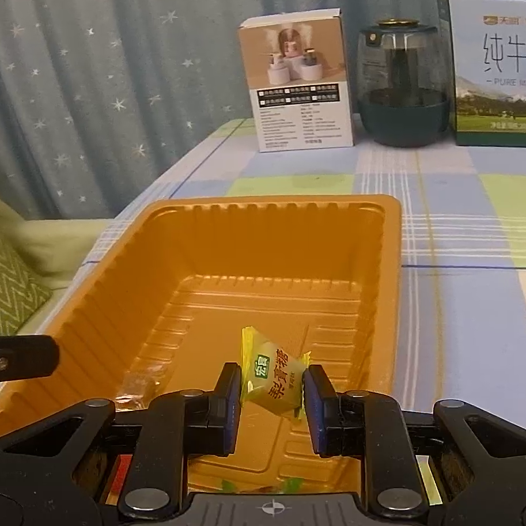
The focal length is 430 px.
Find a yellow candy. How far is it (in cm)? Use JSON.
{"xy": [272, 376], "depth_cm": 14.0}
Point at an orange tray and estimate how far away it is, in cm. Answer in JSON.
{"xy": [274, 211], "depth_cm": 33.6}
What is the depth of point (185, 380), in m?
0.288
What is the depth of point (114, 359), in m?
0.292
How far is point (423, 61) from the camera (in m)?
0.471
